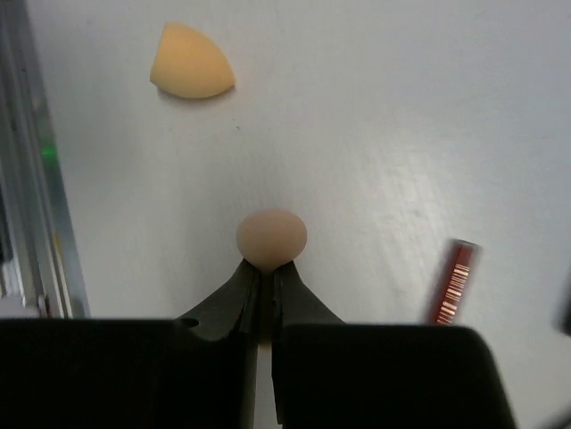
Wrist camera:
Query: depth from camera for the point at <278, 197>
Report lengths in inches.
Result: 8.7 in
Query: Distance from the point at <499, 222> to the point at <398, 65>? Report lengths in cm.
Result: 11.1 cm
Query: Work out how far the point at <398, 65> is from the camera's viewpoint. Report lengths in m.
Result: 0.212 m
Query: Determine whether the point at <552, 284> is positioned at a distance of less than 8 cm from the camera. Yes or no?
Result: no
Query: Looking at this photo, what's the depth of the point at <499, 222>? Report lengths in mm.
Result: 199 mm
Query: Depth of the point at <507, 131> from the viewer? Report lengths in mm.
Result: 200 mm
